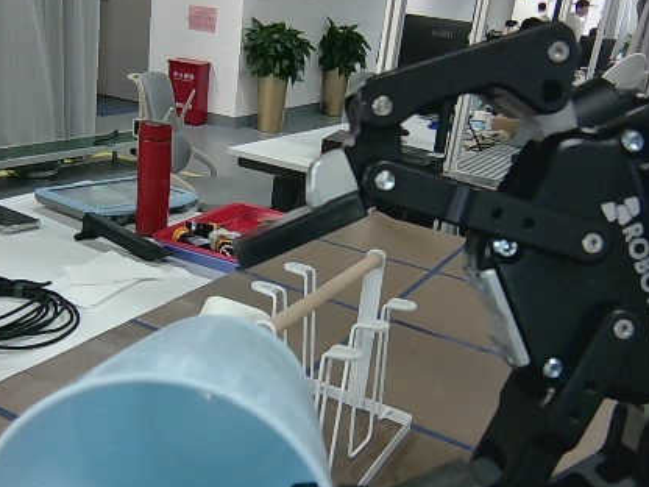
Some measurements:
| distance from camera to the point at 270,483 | 20.5 cm |
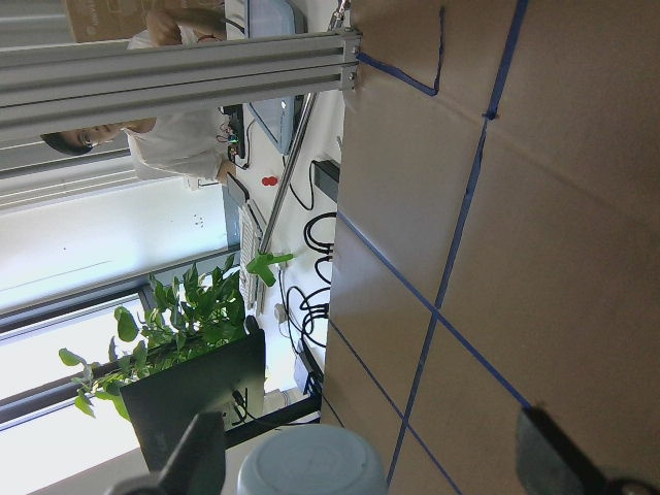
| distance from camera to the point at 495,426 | 54.7 cm |
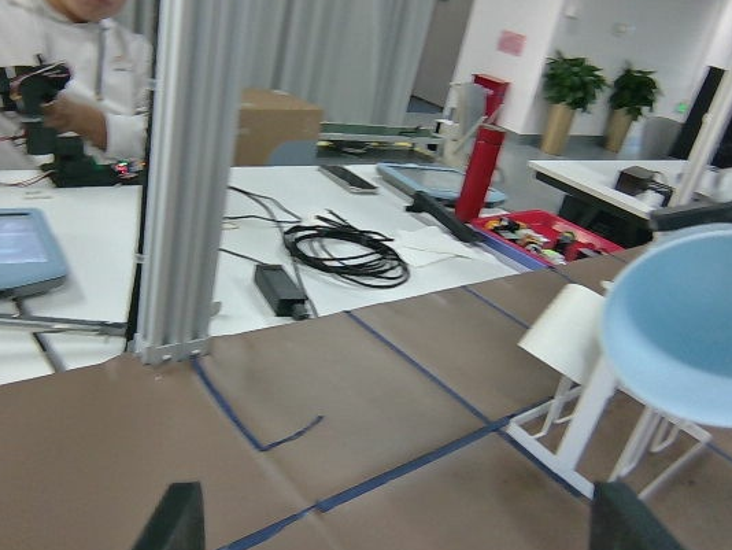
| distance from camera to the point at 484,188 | 144.2 cm |
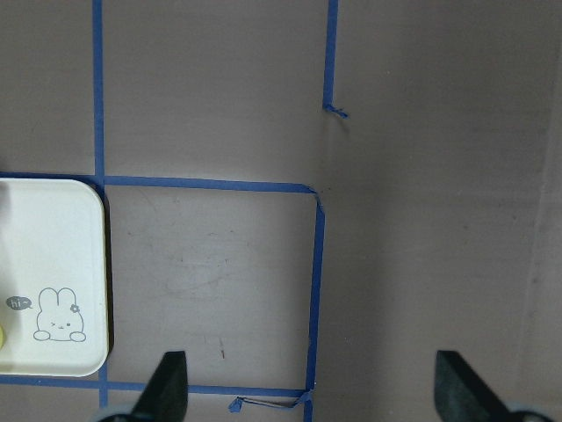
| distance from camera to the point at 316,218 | 44.5 cm |
